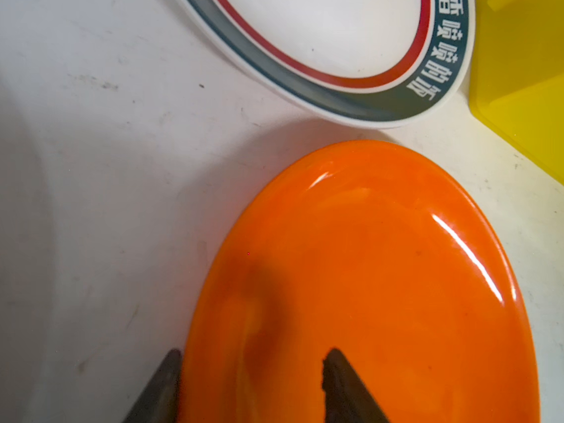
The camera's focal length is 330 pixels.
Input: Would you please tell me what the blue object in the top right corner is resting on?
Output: The object in the top right corner is actually yellow, and it appears to be resting on a whitish surface.
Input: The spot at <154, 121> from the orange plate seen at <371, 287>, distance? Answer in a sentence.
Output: The estimated distance from the orange plate seen at <371, 287> to the spot at <154, 121> is 9.7 centimetres.
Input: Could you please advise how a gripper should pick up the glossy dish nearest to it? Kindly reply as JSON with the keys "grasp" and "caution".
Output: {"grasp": "Pinch the rim with one finger inside and one outside, then lift slowly.", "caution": "The surface looks smooth and shiny, so hold it firmly enough to prevent slipping."}
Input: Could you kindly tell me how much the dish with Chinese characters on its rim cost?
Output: Sorry, the photo doesn't show its price.
